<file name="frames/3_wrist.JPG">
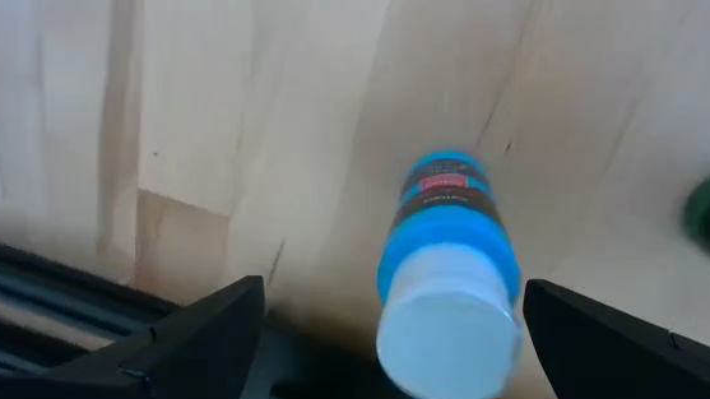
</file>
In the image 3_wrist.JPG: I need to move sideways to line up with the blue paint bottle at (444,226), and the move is 10 millimetres to the right.
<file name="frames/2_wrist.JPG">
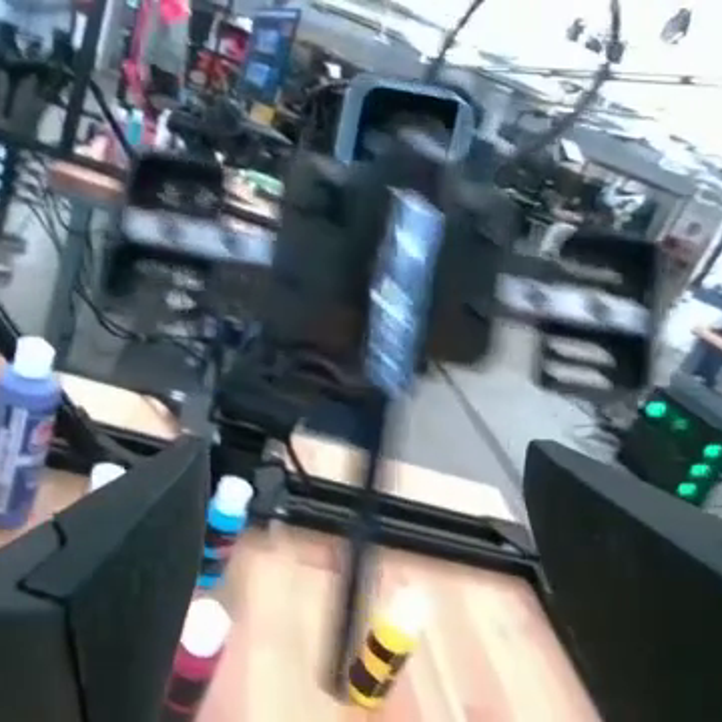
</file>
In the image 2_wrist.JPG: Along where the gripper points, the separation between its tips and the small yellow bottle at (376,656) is 286 millimetres.
